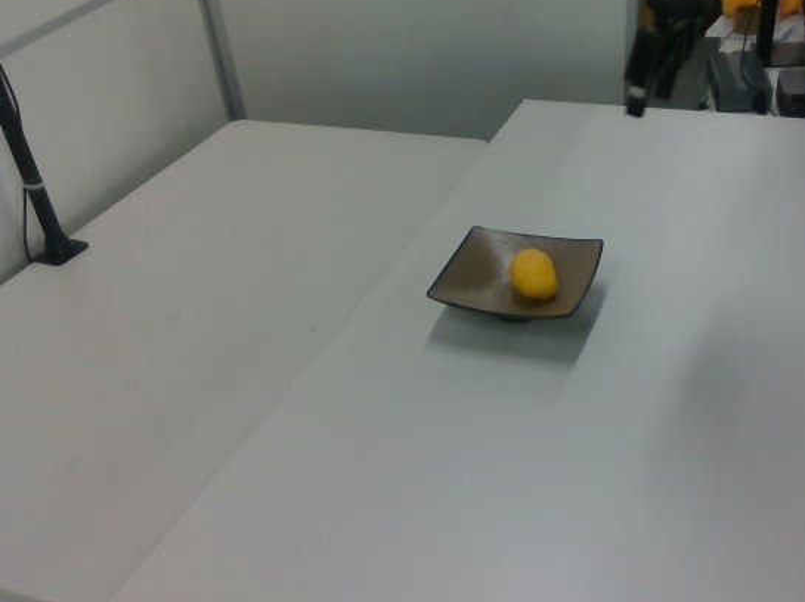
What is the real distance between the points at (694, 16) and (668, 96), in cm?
13.4
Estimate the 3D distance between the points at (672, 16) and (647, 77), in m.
0.070
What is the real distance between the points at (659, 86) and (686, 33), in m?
0.090
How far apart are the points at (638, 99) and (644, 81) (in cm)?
3.3
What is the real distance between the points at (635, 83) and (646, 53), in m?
0.034
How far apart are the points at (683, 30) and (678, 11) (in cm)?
5.4
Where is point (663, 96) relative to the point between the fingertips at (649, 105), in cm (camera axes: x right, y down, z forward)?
2.4, -1.9, 3.0
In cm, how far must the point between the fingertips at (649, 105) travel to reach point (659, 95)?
4.3
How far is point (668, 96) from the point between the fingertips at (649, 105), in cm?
4.4
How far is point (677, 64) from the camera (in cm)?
109.1
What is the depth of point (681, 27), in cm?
103.5
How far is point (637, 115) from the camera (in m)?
1.050
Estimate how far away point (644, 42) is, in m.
0.987
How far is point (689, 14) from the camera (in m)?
0.990
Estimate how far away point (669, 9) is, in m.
0.990
